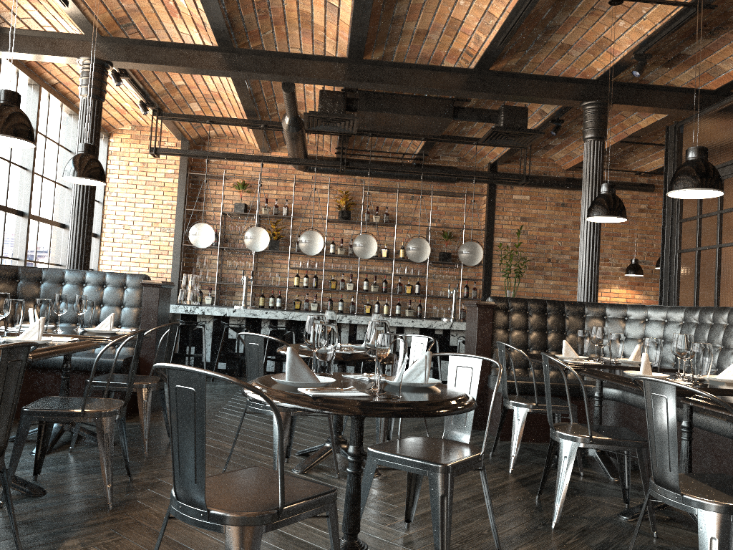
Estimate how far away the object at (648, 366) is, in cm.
345.4
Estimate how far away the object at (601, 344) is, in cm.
437.0
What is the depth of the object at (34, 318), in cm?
433.5
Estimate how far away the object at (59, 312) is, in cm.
418.8
